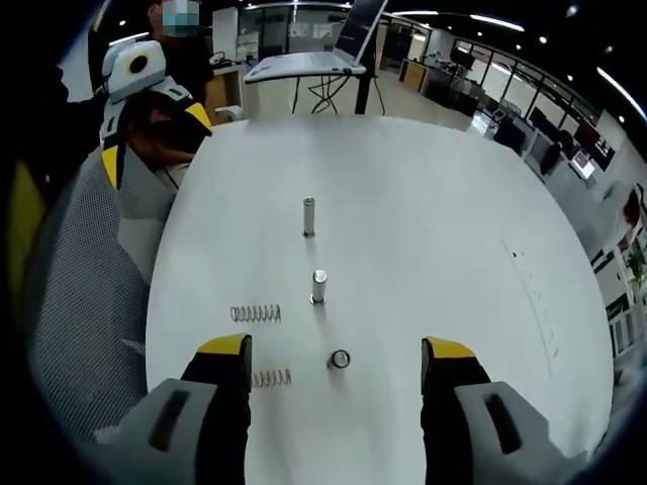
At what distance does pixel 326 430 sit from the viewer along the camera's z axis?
0.147 meters

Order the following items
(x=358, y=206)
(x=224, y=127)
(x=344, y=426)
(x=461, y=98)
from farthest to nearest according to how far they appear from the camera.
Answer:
(x=461, y=98) → (x=224, y=127) → (x=358, y=206) → (x=344, y=426)

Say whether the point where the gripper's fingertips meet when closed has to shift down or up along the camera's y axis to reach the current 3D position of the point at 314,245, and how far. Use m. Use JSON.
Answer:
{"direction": "up", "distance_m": 0.064}

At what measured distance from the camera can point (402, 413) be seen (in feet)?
0.524

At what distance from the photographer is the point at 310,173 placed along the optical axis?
1.123 feet

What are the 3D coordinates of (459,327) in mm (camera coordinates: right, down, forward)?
(156, 99, 216)

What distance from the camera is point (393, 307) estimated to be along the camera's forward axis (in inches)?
8.94

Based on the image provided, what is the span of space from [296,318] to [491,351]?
0.253m

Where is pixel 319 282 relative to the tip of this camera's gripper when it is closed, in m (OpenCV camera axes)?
(-0.014, -0.032, 0.052)

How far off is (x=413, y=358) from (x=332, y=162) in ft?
1.092

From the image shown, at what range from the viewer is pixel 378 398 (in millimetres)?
170

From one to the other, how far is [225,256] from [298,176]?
17.5cm

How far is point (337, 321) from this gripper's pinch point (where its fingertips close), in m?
0.090

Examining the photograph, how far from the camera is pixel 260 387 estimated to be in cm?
16.6

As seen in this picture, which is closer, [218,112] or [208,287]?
[208,287]

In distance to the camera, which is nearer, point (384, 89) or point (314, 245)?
point (314, 245)

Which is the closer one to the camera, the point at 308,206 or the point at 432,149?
the point at 308,206

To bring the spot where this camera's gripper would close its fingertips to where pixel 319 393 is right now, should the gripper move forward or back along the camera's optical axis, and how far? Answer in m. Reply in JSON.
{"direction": "forward", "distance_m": 0.045}

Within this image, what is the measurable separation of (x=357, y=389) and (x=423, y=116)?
3.646 m

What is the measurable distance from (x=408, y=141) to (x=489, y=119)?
5292 mm

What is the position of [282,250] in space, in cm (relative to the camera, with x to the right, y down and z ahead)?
(-6.0, 0.4, 25.6)

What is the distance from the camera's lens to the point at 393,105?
9.196 ft

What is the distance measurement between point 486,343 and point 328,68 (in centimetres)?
56.3

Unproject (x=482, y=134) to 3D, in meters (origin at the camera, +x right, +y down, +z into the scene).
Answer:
(2.840, -2.115, 2.892)

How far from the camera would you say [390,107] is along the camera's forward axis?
8.892 feet

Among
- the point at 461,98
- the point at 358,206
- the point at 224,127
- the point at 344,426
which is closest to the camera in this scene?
the point at 344,426

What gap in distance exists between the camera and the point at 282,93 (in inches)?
107.48
